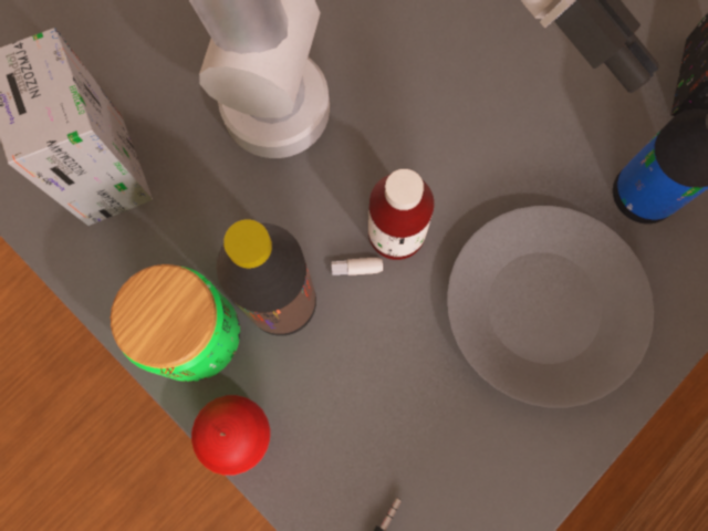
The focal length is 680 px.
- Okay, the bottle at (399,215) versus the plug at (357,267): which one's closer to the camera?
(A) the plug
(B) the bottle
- B
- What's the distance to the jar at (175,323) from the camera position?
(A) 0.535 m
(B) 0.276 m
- A
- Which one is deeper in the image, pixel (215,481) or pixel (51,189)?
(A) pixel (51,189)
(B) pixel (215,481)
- B
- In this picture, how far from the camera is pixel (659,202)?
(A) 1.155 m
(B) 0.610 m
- B
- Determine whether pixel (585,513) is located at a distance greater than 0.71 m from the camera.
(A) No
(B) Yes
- B
